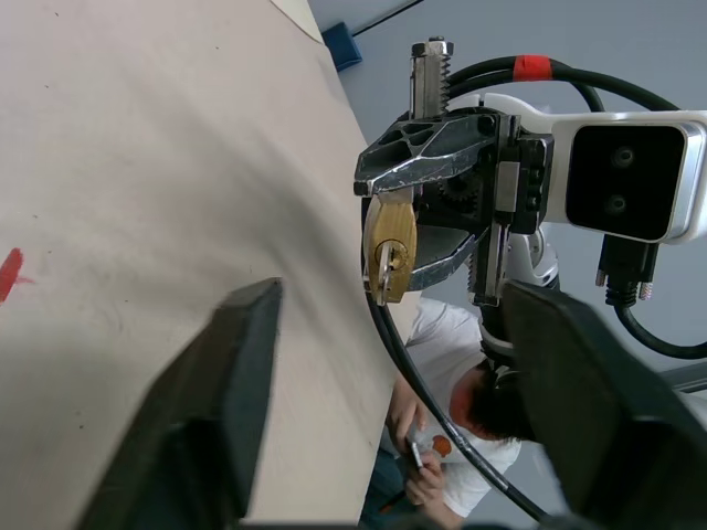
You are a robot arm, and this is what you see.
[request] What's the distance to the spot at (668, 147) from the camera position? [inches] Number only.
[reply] 5.8
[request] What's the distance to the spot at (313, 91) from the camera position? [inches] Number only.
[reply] 18.9
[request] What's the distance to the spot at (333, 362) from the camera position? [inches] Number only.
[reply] 10.1
